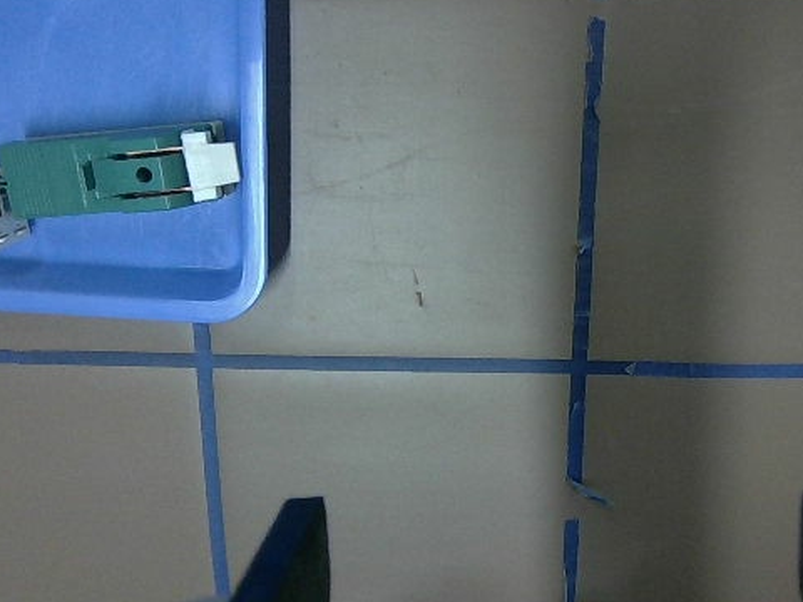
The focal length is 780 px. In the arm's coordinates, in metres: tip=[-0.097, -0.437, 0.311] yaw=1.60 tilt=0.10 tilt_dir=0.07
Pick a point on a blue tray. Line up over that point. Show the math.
Blue tray: pixel (127, 32)
Spot straight below the gripper: (519, 217)
Gap right in the image ≈ -0.224 m
Gap up in the image ≈ 0.115 m
Image right, in the arm's axes = (cos(yaw), sin(yaw)) = (cos(1.60), sin(1.60)) = (-0.029, 1.000)
Image up, in the arm's axes = (-sin(yaw), cos(yaw)) = (-1.000, -0.029)
Move = gap right × image right + gap up × image up = -0.224 × (-0.029, 1.000) + 0.115 × (-1.000, -0.029) = (-0.109, -0.227) m
Goal = tip + move = (-0.097, -0.437) + (-0.109, -0.227) = (-0.206, -0.664) m
Distance to move = √((-0.109)² + (-0.227)²) = 0.252 m
Already lined up (within 0.02 m)? 0.252 ≥ 0.02, so no
